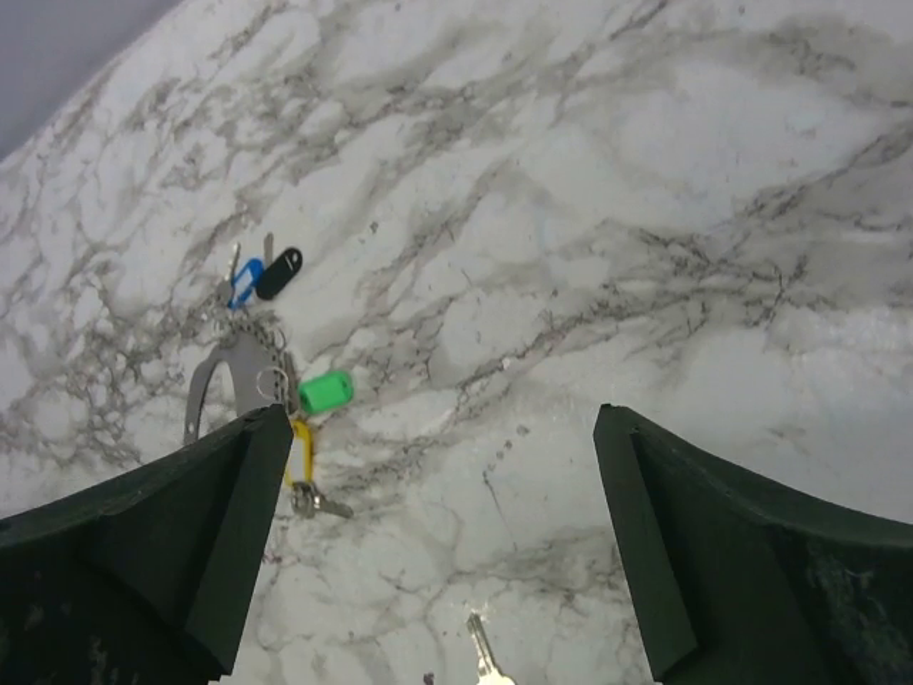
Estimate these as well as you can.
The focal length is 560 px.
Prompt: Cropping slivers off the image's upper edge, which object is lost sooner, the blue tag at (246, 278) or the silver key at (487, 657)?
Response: the blue tag

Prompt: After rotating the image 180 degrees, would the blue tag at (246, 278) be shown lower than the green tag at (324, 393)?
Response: yes

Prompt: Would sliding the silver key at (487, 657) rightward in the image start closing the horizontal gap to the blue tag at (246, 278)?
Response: no

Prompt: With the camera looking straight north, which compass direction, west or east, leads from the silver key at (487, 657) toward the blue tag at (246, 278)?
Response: west

